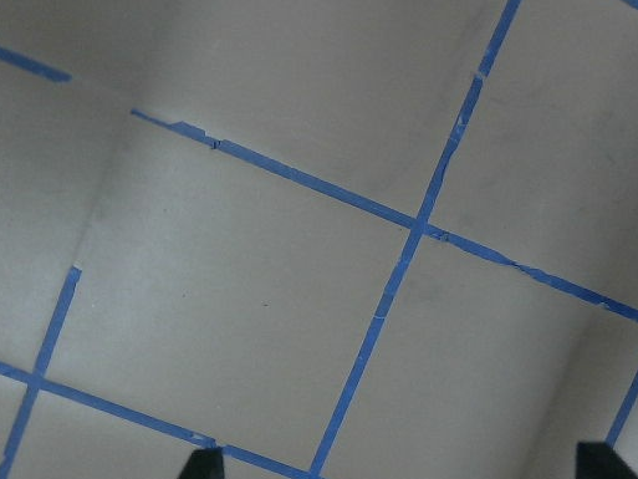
pixel (x=326, y=219) range from camera	44.8 cm
depth to pixel (x=46, y=166)	44.2 cm
pixel (x=365, y=372) distance to camera	45.9 cm
pixel (x=280, y=40) distance from lens	43.6 cm
estimated depth of pixel (x=475, y=339)	45.7 cm
pixel (x=301, y=88) distance from lens	44.0 cm
pixel (x=530, y=162) z distance from camera	44.6 cm
